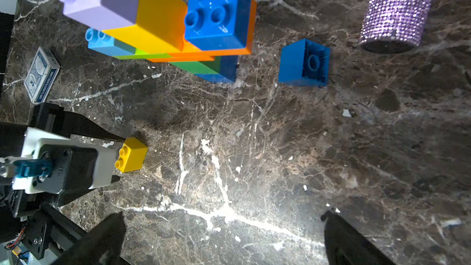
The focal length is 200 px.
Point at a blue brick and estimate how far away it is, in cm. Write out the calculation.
Pixel: (304, 64)
Endpoints: (280, 60), (328, 64)
Apparent size = sqrt((328 - 280)**2 + (64 - 60)**2) = 48 px
Actual size ~ 4.2 cm
Distance = focal length * actual size / apparent size = 200 * 4.2 / 48 = 17.5 cm
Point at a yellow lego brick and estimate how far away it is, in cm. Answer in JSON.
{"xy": [133, 151], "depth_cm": 26.0}
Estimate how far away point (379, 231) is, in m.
0.158
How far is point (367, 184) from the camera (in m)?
0.164
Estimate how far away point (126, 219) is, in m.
0.283
